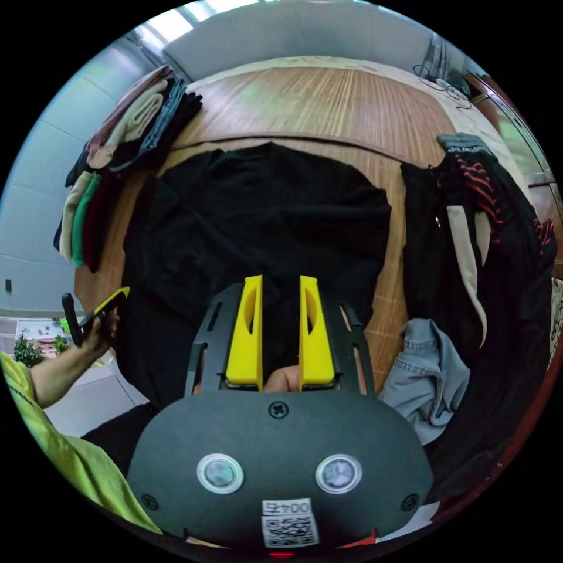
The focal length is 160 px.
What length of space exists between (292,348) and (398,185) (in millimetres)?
288

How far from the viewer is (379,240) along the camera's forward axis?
0.169m

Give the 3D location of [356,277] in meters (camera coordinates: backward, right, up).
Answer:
(-0.176, 0.085, 0.009)

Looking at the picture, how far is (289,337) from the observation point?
0.645 ft

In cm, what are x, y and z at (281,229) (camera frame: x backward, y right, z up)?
(-20.5, -0.1, 7.2)

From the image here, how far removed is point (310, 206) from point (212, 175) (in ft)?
0.648

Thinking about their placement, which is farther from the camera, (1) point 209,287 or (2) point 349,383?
(1) point 209,287

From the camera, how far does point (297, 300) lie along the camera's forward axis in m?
0.193

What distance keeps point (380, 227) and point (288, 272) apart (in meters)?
0.126

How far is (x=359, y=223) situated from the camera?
0.557ft

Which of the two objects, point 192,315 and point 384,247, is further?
point 192,315

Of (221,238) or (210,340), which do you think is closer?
(210,340)

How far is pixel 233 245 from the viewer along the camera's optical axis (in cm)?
21.9

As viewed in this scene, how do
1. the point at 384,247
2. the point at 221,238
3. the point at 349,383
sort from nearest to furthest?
1. the point at 349,383
2. the point at 384,247
3. the point at 221,238

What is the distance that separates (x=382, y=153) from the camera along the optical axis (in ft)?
0.624

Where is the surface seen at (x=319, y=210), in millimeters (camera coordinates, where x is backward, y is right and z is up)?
(-183, 45, 90)

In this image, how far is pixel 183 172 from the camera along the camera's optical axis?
0.256 meters

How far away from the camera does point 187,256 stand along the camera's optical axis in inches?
9.19

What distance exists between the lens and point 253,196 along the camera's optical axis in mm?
224

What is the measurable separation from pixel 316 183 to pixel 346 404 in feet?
0.799

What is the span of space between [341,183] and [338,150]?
87 mm

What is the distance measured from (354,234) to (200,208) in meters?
0.242

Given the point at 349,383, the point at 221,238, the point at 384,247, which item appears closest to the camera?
the point at 349,383
